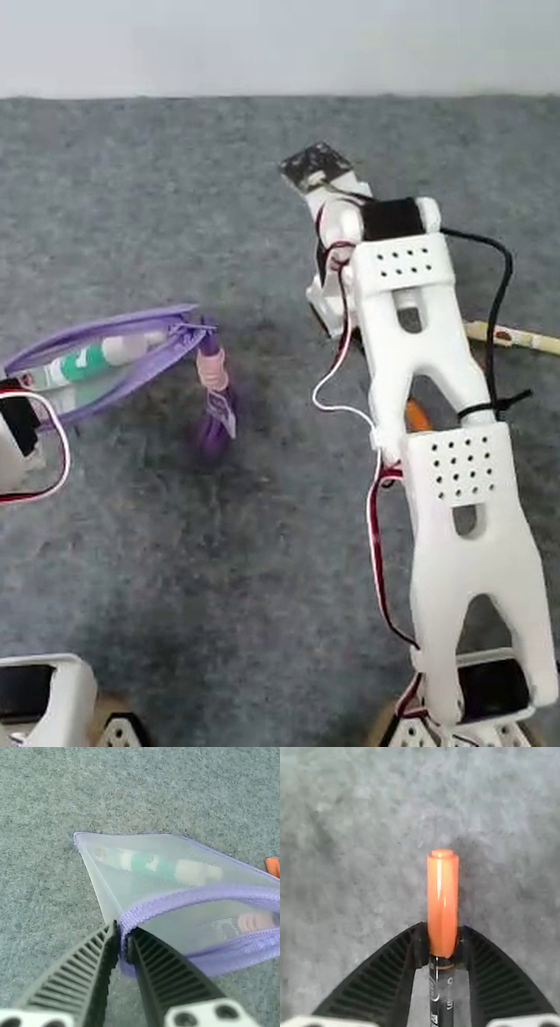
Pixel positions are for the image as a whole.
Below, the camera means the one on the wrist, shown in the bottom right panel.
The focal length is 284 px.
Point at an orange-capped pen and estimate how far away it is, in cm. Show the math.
Position in the image: (442, 897)
Edges: (442, 849), (442, 956)
Apparent size = 956 − 849 = 107 px
Actual size ≈ 4.3 cm
Depth = focal length × actual size ÷ apparent size = 284 × 4.3 ÷ 107 = 11.4 cm
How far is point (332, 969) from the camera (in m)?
0.132
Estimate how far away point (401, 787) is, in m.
0.115
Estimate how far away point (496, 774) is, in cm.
11.7
